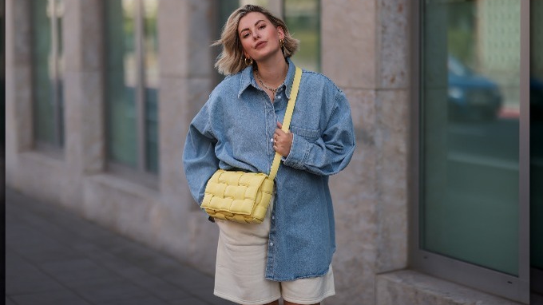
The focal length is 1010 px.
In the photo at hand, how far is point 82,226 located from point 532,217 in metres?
7.49

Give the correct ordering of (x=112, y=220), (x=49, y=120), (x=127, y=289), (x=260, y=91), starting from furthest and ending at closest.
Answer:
(x=49, y=120), (x=112, y=220), (x=127, y=289), (x=260, y=91)

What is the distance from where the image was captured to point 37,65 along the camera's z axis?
13.3 m

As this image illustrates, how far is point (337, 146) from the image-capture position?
4161 millimetres

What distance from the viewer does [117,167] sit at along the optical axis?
35.1 feet

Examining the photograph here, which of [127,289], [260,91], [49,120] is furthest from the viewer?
[49,120]

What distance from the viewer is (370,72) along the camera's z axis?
5.88 metres

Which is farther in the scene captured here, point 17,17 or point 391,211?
point 17,17

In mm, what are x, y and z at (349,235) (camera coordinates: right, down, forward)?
(470, 503, 6124)

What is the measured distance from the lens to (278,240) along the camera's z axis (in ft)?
13.5

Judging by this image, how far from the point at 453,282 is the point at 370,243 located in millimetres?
530

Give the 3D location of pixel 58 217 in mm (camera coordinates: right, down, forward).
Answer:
(-2288, 700, 10899)

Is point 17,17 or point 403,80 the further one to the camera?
point 17,17

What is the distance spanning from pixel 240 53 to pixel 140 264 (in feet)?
14.7

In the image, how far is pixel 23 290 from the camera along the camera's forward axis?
7.43m

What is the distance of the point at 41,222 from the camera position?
10.6m

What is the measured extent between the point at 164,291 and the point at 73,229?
2.96 m

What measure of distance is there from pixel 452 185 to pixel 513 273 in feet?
2.27

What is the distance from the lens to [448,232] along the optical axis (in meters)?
5.94

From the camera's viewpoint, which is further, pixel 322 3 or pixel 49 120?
pixel 49 120

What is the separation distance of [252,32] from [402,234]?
7.76 ft

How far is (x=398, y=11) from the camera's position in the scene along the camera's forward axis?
5896 mm

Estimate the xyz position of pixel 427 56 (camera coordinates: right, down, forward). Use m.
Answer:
(0.92, -0.57, 5.98)
